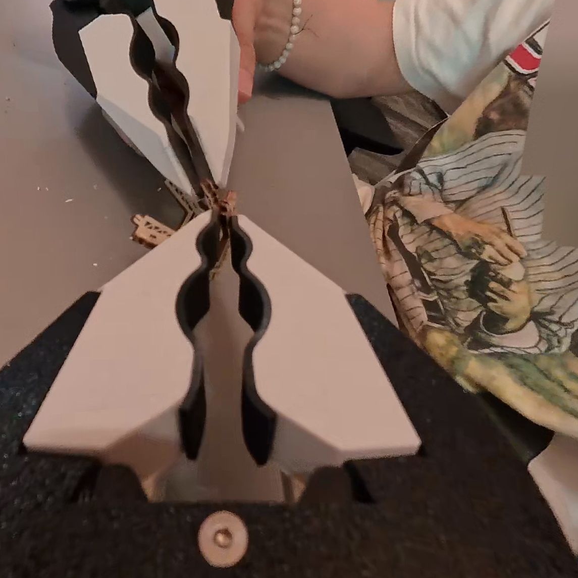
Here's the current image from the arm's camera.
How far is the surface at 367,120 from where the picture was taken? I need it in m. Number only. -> 0.529
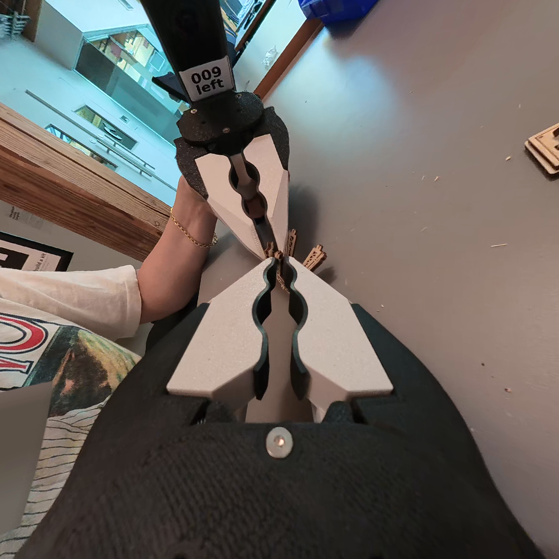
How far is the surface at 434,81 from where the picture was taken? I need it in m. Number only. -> 0.181
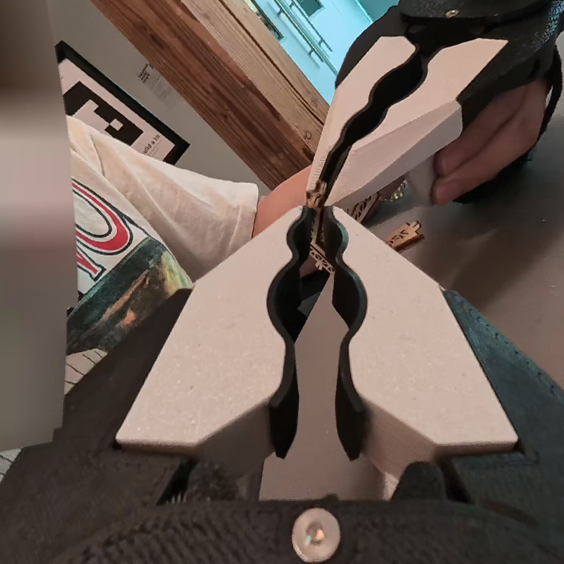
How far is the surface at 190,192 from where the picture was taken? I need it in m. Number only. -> 0.419
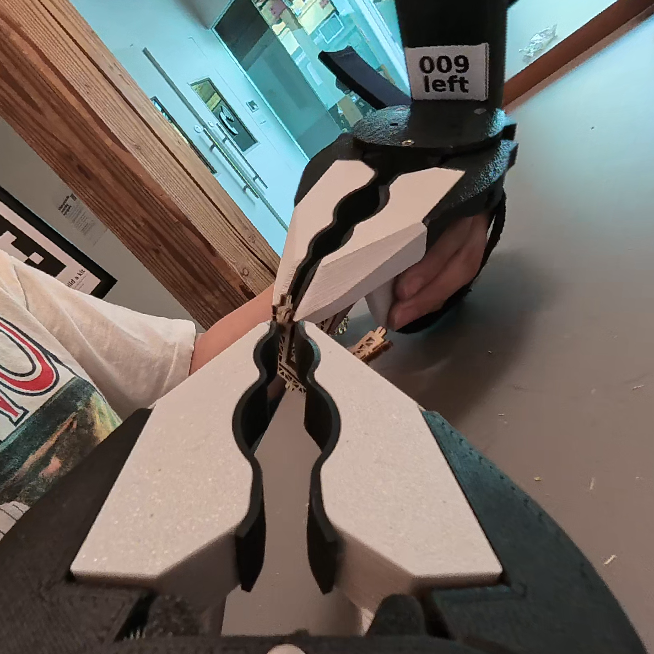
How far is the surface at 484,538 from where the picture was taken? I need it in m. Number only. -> 0.069
